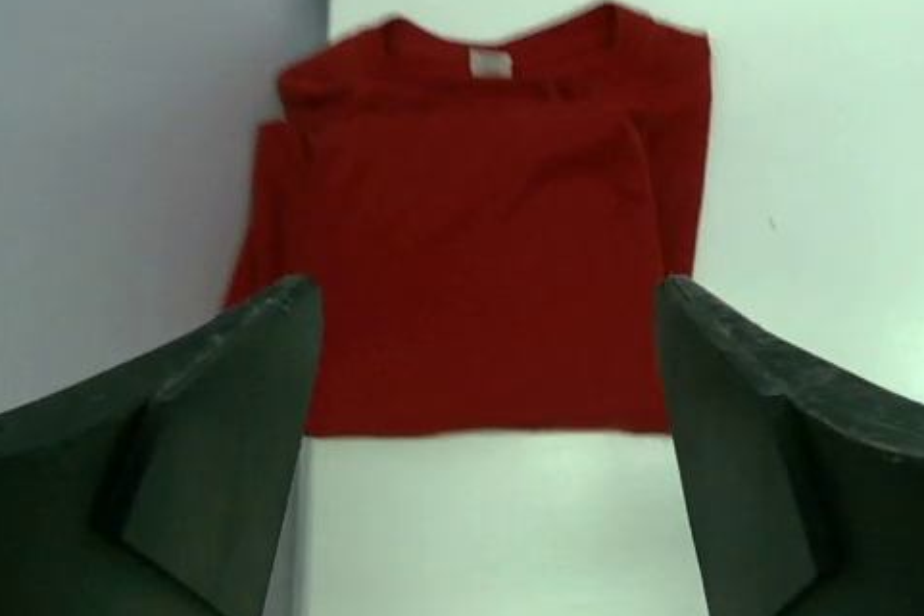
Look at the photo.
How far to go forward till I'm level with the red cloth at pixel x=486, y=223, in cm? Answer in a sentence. Only counting the approach direction, the red cloth at pixel x=486, y=223 is forward of the fingertip plane by 18.8 centimeters.
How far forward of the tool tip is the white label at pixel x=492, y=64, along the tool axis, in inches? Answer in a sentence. The gripper's remaining advance to be level with the white label at pixel x=492, y=64 is 11.7 inches.
